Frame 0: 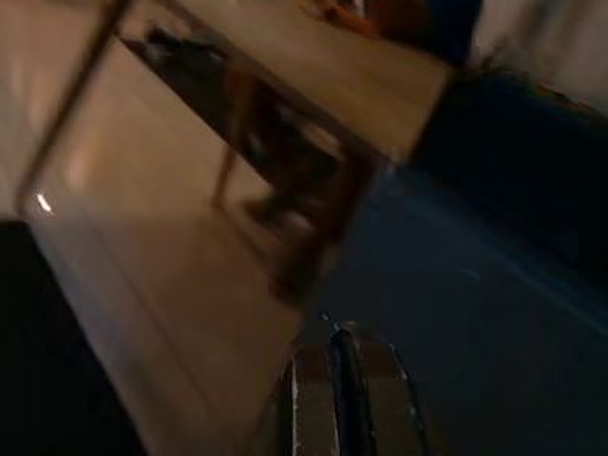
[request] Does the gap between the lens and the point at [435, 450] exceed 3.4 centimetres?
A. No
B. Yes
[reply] B
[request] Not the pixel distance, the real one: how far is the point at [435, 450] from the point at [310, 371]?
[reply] 2.1 centimetres.
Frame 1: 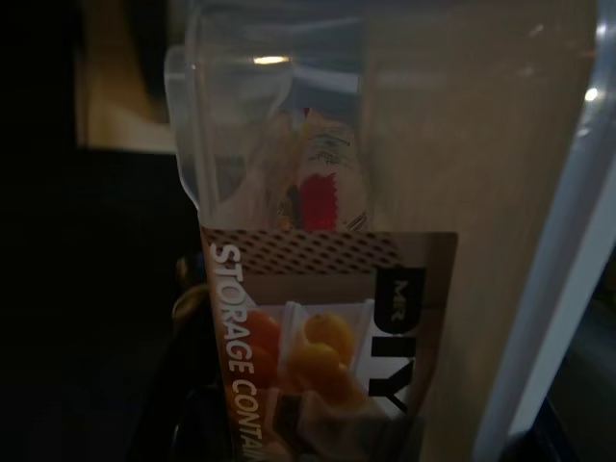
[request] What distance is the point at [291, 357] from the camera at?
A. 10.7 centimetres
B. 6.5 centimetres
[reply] B
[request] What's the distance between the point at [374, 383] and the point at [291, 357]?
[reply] 1.5 centimetres.
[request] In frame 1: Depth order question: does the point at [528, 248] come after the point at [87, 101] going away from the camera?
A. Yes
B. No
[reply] B
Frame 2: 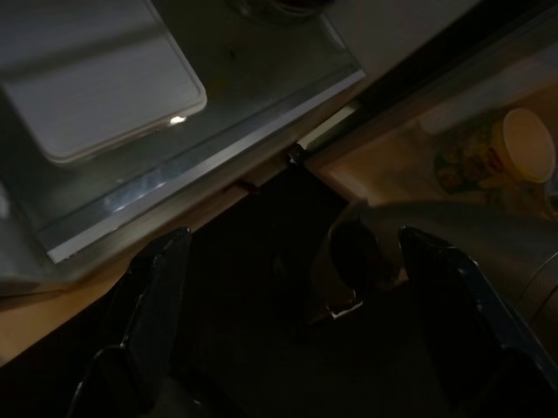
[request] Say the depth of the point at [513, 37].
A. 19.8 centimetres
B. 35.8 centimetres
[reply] B
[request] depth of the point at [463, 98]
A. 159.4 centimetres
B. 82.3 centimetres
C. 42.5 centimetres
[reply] C
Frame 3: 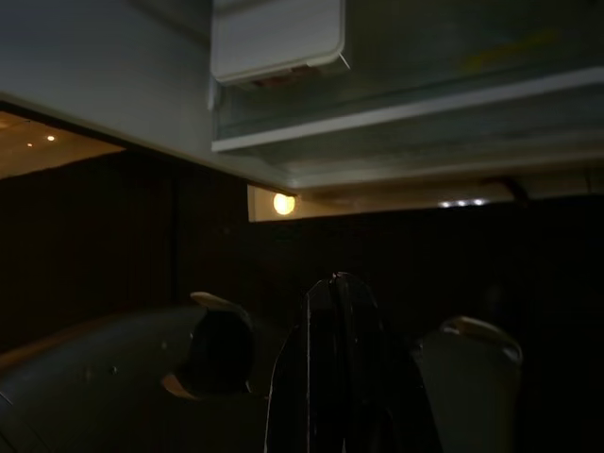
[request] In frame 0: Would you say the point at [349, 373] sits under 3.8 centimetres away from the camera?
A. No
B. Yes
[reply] A
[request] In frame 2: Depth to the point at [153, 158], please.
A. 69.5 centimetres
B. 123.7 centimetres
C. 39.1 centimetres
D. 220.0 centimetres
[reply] C
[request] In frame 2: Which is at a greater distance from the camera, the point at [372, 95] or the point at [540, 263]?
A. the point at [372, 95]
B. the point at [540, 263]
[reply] A
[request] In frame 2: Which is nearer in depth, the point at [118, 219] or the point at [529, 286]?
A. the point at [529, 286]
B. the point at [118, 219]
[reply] A
